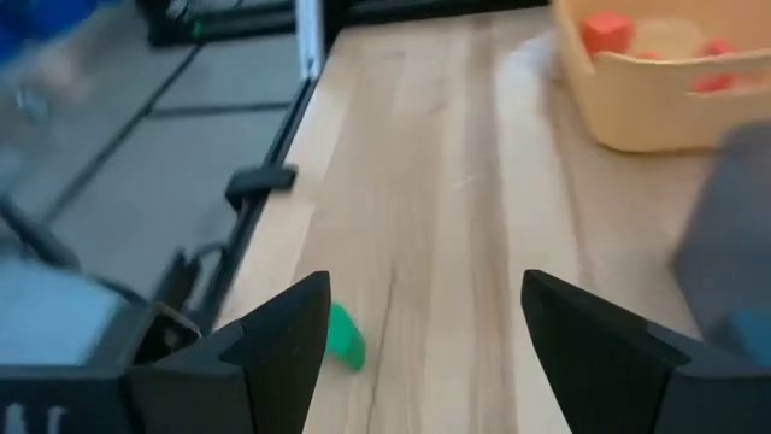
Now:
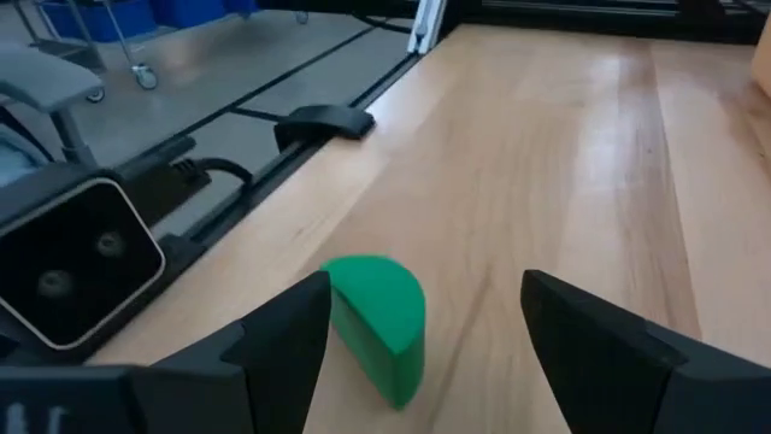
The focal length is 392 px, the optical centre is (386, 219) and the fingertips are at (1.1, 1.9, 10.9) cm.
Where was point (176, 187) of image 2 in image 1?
[186, 282]
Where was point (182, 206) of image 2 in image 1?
[192, 291]
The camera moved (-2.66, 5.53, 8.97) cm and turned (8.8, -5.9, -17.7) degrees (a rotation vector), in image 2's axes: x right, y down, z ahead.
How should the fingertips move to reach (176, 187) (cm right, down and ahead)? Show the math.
Match in image 1: (186, 282)
Lens distortion: small
With the camera's turn undone = (186, 282) rotated by (-8.8, 5.9, 17.7) degrees = (212, 283)
Disparity in y = 283 - 187 = 96 px
Pixels from centre = 283 - 219 = 64 px
Depth = (focal length * move down - pixels from centre * move ahead) / disparity = (392 * 5.53 - 64 * 8.97) / 96 = (2167.76 - 574.08) / 96 = 1593.68 / 96 = 16.6 cm
Right of the camera = (x - centre x) * depth / focal length = (176 - 386) * 16.6 / 392 = -8.9 cm
Down from the camera = (y - centre y) * depth / focal length = (187 - 219) * 16.6 / 392 = -1.4 cm
From the fingertips = (right, down, depth) - fingertips = (-8.9, -1.4, 16.6) - (1.1, 1.9, 10.9) = (-10.0, -3.3, 5.7) cm
Between the fingers? no
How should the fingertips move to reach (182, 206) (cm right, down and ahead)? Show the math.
Match in image 1: (192, 291)
Lens distortion: small
With the camera's turn undone = (192, 291) rotated by (-8.8, 5.9, 17.7) degrees = (214, 293)
Disparity in y = 293 - 206 = 87 px
Pixels from centre = 293 - 219 = 74 px
Depth = (focal length * move down - pixels from centre * move ahead) / disparity = (392 * 5.53 - 74 * 8.97) / 87 = (2167.76 - 663.78) / 87 = 1503.98 / 87 = 17.3 cm
Right of the camera ~ -9.1 cm
Down from the camera ~ -0.5 cm
From the fingertips = (right, down, depth) - fingertips = (-9.1, -0.5, 17.3) - (1.1, 1.9, 10.9) = (-10.2, -2.4, 6.4) cm
Between the fingers? no
